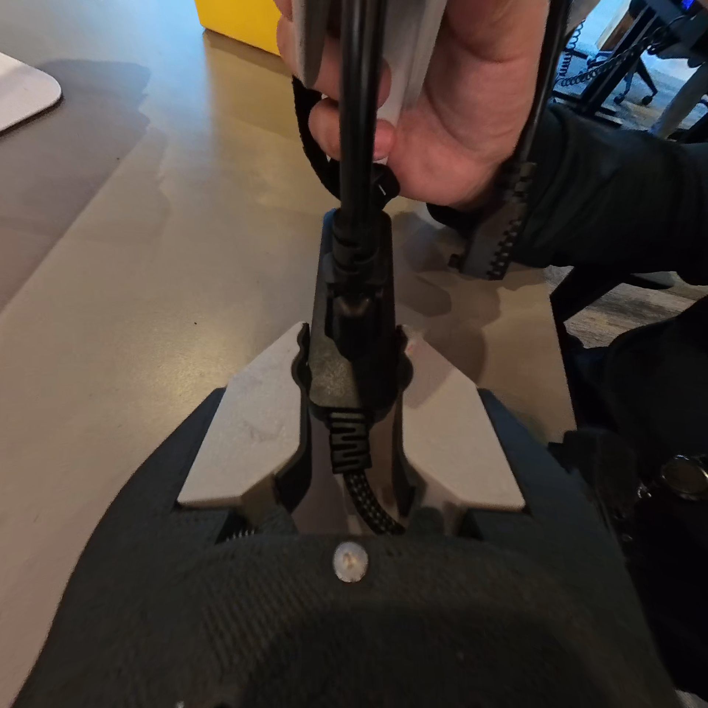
How far does the camera sit from the narrow black power strip near column 336, row 382? [centimetres] Number only. 11.0
The spot at column 635, row 73 farther than the spot at column 491, row 9 by? [centimetres] Number only. 268.0
Need the closer of the spot at column 33, row 506 and the tan table near column 134, row 325 to the camera. spot at column 33, row 506
Of the spot at column 494, row 444 and the spot at column 35, row 99, which has the smaller depth? spot at column 494, row 444
